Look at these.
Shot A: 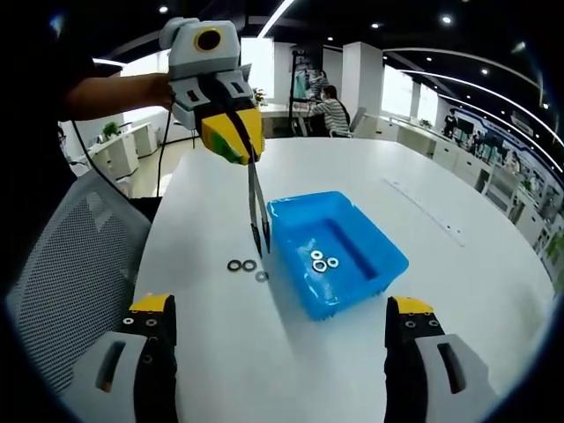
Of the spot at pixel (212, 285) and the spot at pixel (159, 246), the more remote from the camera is the spot at pixel (159, 246).
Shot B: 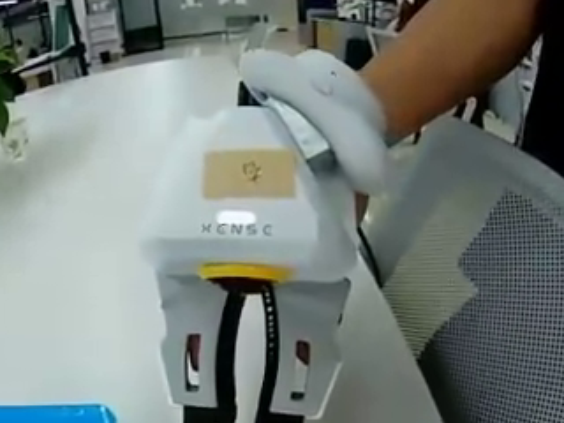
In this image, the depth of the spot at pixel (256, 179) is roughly 10.1 centimeters.
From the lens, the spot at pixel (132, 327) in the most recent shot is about 28.4 centimeters away.
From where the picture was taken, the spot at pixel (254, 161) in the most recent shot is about 10.3 centimeters away.
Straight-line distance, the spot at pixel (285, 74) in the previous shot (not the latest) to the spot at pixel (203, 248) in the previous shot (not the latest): 451.3 centimeters.
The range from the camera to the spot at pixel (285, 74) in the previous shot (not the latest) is 336.4 centimeters.
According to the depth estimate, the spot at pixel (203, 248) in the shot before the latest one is 25.5 centimeters from the camera.
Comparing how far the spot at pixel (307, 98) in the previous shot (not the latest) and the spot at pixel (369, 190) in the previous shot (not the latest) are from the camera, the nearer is the spot at pixel (369, 190) in the previous shot (not the latest).
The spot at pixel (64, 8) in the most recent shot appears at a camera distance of 139.7 centimeters.
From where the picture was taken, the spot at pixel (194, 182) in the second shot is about 10.1 centimeters away.
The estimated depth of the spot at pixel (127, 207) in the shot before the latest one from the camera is 24.8 centimeters.
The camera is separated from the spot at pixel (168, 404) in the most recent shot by 22.5 centimeters.
